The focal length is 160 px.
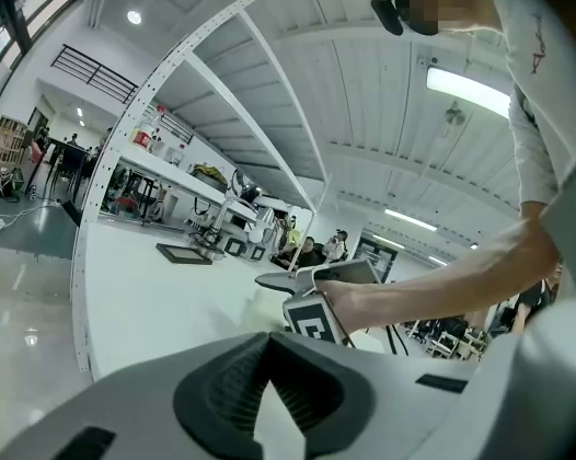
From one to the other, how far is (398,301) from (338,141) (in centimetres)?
308.1

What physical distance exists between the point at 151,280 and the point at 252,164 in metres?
1.286

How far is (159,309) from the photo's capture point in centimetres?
18.6

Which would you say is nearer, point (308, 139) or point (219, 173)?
point (219, 173)

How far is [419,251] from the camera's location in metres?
4.460

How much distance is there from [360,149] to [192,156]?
495.8cm

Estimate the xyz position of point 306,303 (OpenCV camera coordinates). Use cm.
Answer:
(1.9, 7.3, 15.4)

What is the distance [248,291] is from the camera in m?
0.430

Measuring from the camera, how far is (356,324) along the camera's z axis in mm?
154

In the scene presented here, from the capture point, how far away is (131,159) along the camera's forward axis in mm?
377

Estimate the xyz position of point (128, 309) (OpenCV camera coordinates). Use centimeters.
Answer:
(-21.3, 10.4, 14.7)

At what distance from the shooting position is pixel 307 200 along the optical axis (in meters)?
1.710

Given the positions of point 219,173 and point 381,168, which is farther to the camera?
point 381,168

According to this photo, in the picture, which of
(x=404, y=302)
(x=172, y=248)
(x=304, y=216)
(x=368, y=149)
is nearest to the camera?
(x=404, y=302)

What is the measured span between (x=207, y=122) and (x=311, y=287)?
1.136m

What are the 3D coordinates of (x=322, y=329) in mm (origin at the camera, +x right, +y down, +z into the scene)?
(36, 95, 144)

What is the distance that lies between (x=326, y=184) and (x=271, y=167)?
3.441 feet

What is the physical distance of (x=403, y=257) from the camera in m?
4.681

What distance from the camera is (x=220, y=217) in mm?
615

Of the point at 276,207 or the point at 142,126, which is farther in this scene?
the point at 276,207

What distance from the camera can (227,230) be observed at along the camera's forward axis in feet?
3.729

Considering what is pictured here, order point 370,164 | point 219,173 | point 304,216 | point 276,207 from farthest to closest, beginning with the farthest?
point 304,216 > point 370,164 > point 276,207 > point 219,173

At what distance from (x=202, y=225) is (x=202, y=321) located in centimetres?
113.4
